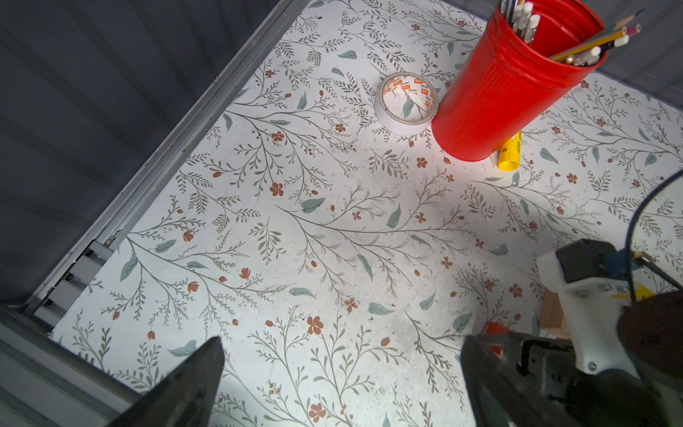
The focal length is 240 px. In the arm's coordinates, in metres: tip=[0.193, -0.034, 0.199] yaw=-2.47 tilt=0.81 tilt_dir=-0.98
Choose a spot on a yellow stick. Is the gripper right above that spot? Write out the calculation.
Yellow stick: pixel (613, 36)
Going straight down, the gripper lands at: (323, 321)
Gap right in the picture ≈ 0.245 m
Gap up in the picture ≈ 0.225 m
Picture right, in the arm's axes = (cos(yaw), sin(yaw)) = (cos(-2.47), sin(-2.47)) = (-0.783, -0.622)
Picture up, in the arm's axes = (-sin(yaw), cos(yaw)) = (0.622, -0.783)
Move = gap right × picture right + gap up × picture up = 0.245 × (-0.783, -0.622) + 0.225 × (0.622, -0.783) = (-0.052, -0.329) m
Target = tip + move = (0.193, -0.034) + (-0.052, -0.329) = (0.141, -0.363) m
Distance to move = √((-0.052)² + (-0.329)²) = 0.333 m
Lined up (within 0.02 m)? 0.333 ≥ 0.02, so no
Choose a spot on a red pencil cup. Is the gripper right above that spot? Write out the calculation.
Red pencil cup: pixel (508, 83)
Going straight down, the gripper lands at: (323, 321)
Gap right in the picture ≈ 0.180 m
Gap up in the picture ≈ 0.215 m
Picture right, in the arm's axes = (cos(yaw), sin(yaw)) = (cos(-2.47), sin(-2.47)) = (-0.783, -0.622)
Picture up, in the arm's axes = (-sin(yaw), cos(yaw)) = (0.622, -0.783)
Move = gap right × picture right + gap up × picture up = 0.180 × (-0.783, -0.622) + 0.215 × (0.622, -0.783) = (-0.007, -0.280) m
Target = tip + move = (0.193, -0.034) + (-0.007, -0.280) = (0.186, -0.314) m
Distance to move = √((-0.007)² + (-0.280)²) = 0.280 m
Lined up (within 0.02 m)? 0.280 ≥ 0.02, so no
